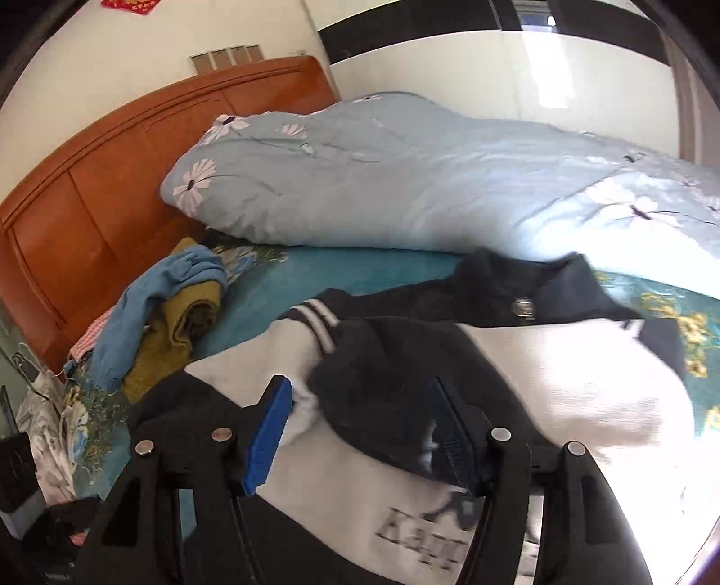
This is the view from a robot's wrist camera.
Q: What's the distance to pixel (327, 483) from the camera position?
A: 18.0 cm
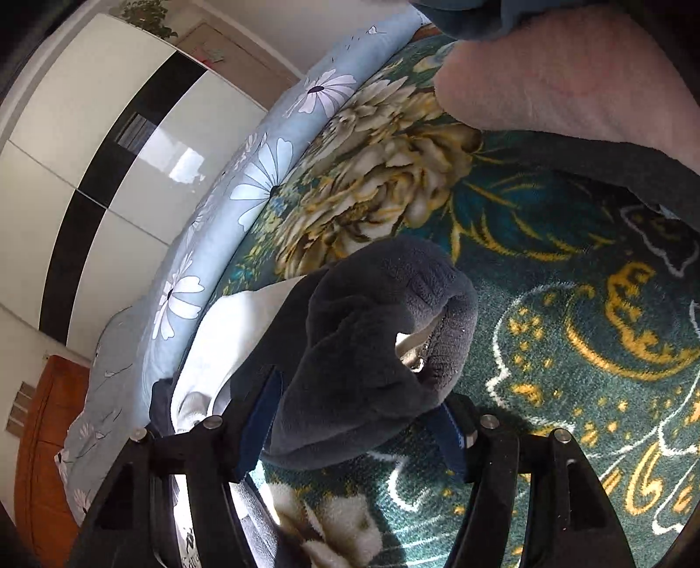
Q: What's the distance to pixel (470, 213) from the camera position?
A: 14.1 cm
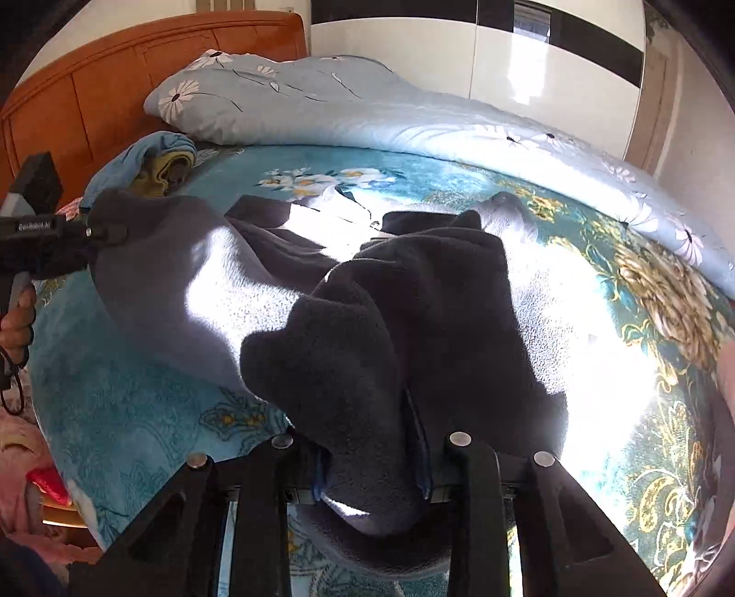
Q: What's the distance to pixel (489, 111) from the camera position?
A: 77.7 cm
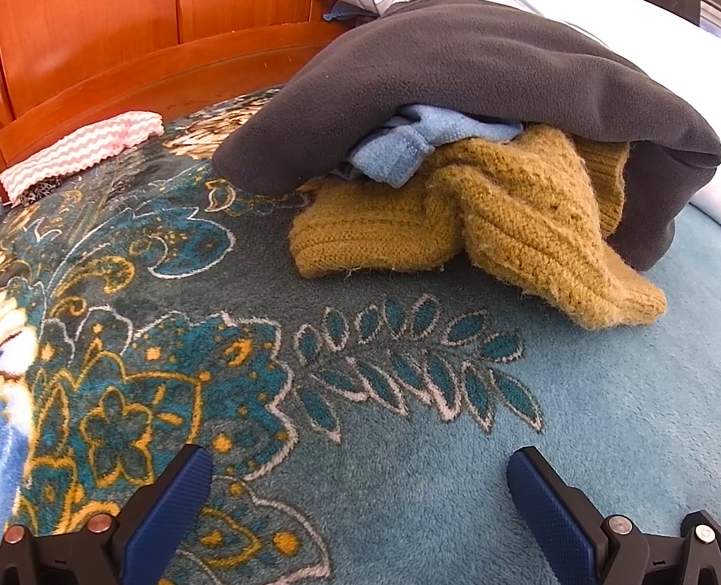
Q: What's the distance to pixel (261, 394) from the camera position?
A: 12.1 cm
